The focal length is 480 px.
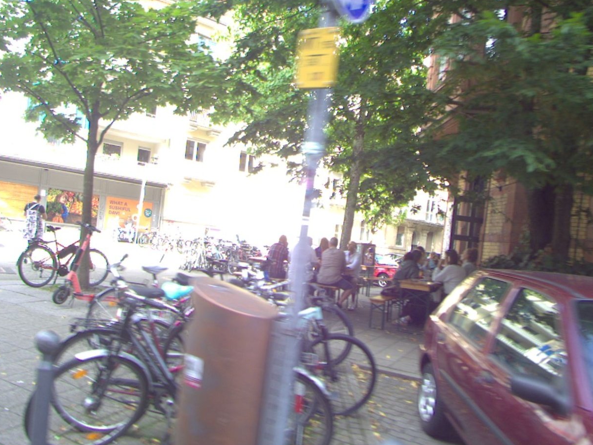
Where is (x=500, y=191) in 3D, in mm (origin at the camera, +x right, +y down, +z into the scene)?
(4569, -666, 11085)

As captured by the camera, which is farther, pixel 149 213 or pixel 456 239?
pixel 149 213

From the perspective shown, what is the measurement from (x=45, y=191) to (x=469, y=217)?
22.4 m

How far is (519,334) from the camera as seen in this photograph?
3.01 meters

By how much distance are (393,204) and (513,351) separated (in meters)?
7.85

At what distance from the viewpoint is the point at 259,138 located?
9226mm

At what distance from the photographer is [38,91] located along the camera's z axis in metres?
7.93

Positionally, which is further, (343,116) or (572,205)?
(572,205)

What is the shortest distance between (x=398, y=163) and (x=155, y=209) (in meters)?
25.4

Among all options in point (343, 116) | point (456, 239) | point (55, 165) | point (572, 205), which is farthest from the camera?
point (55, 165)

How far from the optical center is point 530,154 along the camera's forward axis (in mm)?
4336

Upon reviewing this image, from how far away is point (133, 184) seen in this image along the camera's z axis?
93.2ft

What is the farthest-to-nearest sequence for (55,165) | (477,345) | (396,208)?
(55,165) → (396,208) → (477,345)

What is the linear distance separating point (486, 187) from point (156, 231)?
19.7m

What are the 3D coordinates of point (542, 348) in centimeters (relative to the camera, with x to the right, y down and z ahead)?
(151, 75, 300)

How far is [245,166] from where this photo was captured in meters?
37.9

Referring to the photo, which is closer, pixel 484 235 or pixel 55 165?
pixel 484 235

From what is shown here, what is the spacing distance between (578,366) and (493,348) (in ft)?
2.28

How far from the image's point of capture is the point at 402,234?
143ft

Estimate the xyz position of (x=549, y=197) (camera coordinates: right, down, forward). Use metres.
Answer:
(3.61, -0.33, 7.09)

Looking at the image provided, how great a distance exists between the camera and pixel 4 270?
978 centimetres

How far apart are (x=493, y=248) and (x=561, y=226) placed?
447 cm

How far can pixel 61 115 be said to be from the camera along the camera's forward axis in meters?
7.89
